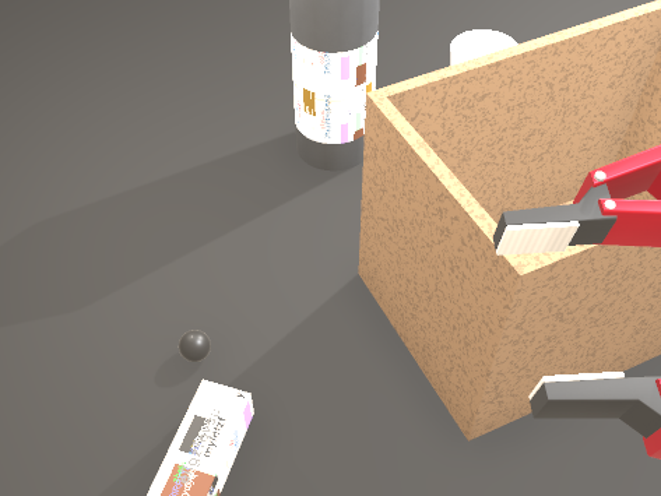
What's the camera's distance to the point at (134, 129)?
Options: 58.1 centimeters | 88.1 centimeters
88.1 centimeters
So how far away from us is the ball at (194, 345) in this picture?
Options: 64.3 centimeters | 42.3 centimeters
64.3 centimeters
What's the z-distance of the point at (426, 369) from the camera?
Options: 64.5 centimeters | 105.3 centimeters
64.5 centimeters
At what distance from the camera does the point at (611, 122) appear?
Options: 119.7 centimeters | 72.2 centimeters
72.2 centimeters
